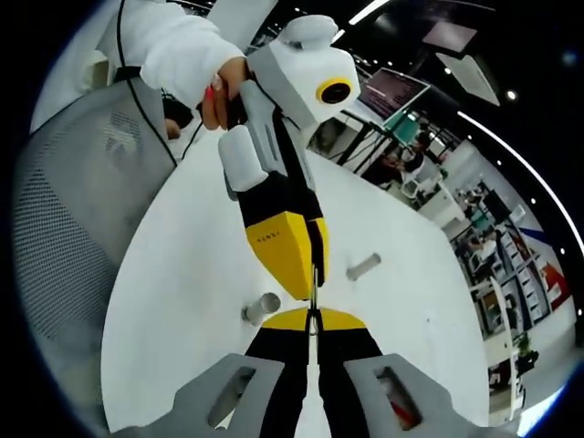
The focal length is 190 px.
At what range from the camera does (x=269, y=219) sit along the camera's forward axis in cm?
9.4

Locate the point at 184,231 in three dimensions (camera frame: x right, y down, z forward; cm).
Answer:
(-15.6, 1.0, 21.7)

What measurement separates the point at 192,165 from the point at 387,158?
92.52 inches

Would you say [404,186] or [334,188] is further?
[404,186]

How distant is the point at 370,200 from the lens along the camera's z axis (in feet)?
1.839

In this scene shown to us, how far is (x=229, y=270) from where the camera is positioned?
0.221m

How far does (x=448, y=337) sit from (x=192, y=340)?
597 mm

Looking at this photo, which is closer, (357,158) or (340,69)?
(340,69)

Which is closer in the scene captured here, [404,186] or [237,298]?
[237,298]

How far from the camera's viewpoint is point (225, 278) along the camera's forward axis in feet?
0.697

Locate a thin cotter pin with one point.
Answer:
[314,289]

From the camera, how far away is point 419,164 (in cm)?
204.6

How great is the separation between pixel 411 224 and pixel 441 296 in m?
0.289

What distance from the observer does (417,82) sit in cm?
44.2

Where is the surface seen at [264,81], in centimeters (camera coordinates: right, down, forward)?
(-2.5, -8.7, 9.3)

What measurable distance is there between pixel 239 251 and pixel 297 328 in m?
0.183

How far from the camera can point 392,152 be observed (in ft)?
7.037

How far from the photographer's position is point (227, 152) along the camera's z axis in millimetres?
88
